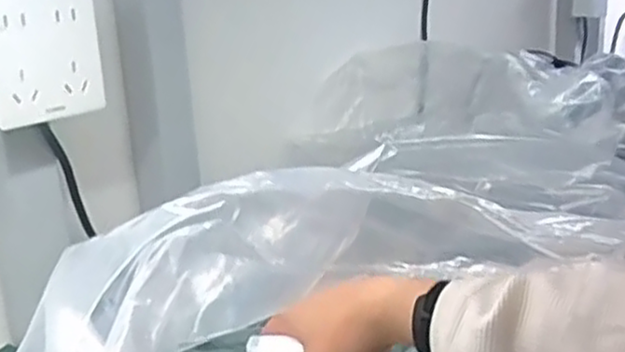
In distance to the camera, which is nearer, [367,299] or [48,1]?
[367,299]

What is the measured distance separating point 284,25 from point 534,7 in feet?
1.754

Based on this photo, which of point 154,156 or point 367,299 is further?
point 154,156

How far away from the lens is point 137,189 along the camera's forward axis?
0.677 metres

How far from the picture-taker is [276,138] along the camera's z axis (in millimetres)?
1130

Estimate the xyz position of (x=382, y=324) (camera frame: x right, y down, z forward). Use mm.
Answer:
(42, 87, 436)

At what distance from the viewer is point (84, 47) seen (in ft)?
1.742

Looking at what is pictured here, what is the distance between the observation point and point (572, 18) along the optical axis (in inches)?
56.14

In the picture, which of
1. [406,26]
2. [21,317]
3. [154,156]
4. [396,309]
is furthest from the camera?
[406,26]

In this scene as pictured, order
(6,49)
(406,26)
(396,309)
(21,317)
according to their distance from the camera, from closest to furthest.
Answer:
(396,309) → (6,49) → (21,317) → (406,26)

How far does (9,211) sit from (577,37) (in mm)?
1216

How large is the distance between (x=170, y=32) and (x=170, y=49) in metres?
0.015

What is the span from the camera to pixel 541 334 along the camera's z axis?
30.9cm

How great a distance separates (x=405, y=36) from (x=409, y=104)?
201 mm

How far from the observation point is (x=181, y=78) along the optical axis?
2.170ft

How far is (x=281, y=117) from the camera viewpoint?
3.667 feet

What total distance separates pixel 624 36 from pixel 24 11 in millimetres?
1756

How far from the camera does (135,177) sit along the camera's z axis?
0.677 m

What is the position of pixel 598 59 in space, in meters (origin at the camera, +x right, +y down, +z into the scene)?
(0.308, -0.126, 0.798)

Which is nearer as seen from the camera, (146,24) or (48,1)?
(48,1)

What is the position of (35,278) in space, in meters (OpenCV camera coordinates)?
(-0.218, 0.081, 0.589)

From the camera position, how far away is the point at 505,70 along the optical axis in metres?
0.876

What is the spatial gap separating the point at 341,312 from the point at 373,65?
0.558 metres
